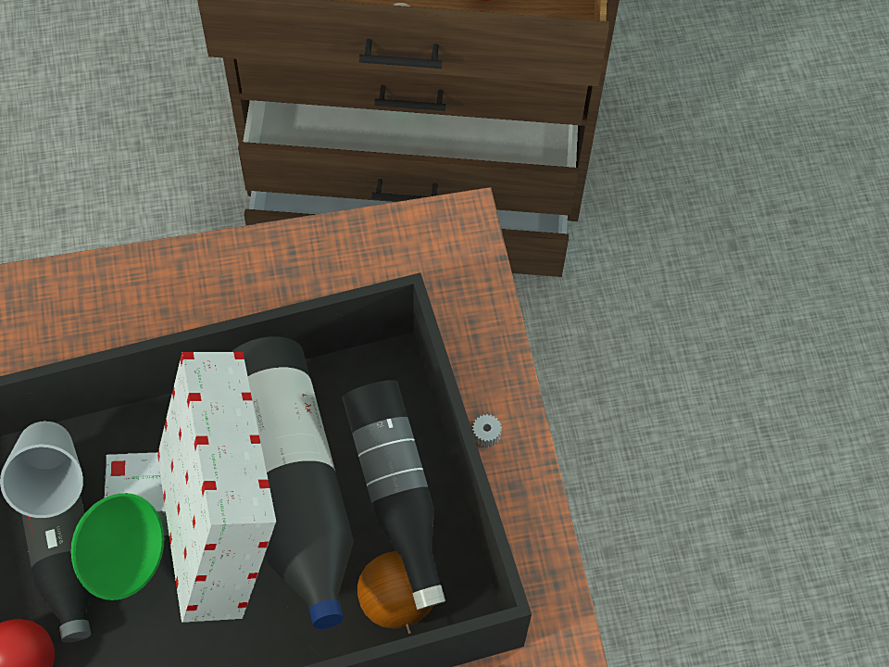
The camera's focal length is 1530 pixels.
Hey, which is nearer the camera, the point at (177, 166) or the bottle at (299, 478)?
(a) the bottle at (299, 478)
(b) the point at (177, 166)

a

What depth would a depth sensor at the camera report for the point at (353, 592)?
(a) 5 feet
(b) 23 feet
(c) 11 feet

a

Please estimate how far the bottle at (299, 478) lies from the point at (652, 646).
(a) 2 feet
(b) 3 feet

b

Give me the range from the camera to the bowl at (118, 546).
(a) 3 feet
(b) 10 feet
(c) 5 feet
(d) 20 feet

c

